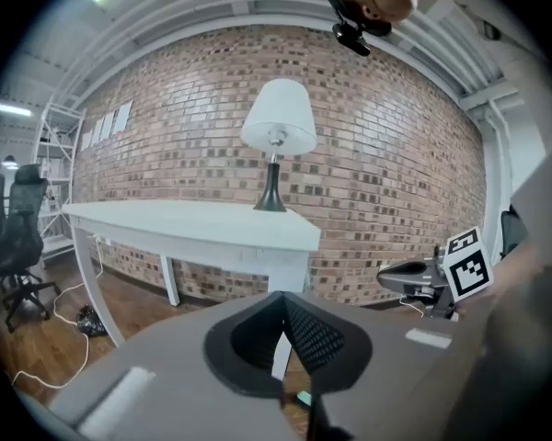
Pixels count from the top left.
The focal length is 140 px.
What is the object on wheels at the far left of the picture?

It is a black office chair.

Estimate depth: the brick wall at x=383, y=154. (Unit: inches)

about 28.2 in

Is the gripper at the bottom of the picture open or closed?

The gripper is open.

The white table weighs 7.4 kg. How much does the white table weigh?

The white table weighs 7.4 kg.

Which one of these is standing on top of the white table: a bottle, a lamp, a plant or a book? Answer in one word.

Lamp

